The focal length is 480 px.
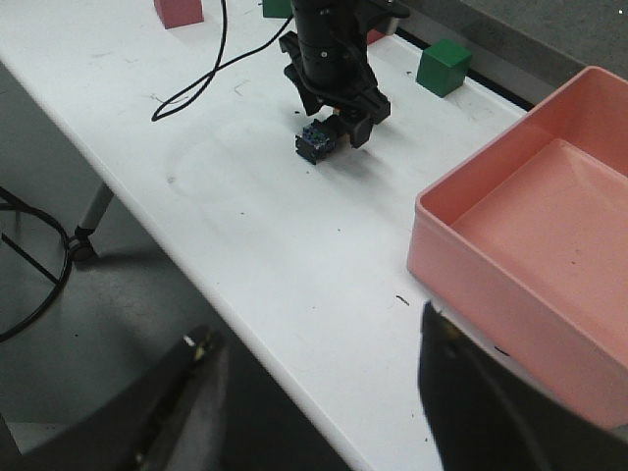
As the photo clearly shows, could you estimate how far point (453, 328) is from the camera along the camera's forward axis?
0.343 ft

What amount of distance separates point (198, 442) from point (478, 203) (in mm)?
499

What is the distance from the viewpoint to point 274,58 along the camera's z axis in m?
0.700

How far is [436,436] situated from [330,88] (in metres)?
0.448

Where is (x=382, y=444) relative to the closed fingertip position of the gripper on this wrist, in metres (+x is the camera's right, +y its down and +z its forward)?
(0.054, 0.146, 0.275)

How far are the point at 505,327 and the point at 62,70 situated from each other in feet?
2.075

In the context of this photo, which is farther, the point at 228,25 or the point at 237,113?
the point at 228,25

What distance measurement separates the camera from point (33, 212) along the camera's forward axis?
136.1 cm

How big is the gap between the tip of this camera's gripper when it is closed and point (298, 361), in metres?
0.326

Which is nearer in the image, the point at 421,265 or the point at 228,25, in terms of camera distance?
the point at 421,265

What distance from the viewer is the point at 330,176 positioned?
567 millimetres

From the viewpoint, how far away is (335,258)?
49.9 cm

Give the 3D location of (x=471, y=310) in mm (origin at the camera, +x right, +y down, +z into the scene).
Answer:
(146, 79, 442)

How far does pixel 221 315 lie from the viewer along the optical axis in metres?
0.465

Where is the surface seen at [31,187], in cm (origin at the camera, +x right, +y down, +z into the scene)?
(-84.0, -10.9, 146.7)

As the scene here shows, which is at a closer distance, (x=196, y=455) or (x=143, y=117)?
(x=196, y=455)

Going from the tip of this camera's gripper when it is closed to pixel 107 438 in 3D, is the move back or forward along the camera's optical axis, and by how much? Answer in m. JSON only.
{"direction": "back", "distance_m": 0.047}

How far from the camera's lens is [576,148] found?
0.599 m

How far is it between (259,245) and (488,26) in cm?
40.9

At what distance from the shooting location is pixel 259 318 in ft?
1.487

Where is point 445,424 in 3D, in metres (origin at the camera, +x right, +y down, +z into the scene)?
(0.026, 0.039, 0.095)

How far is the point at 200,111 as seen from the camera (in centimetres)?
62.3

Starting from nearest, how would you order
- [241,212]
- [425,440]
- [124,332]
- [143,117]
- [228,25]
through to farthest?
[425,440] → [241,212] → [143,117] → [228,25] → [124,332]

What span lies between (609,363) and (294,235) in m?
0.297

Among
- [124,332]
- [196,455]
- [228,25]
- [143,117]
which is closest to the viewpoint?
[196,455]

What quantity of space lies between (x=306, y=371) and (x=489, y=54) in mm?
483

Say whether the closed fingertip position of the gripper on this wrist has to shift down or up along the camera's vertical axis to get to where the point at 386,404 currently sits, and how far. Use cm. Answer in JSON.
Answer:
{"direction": "down", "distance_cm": 12.1}
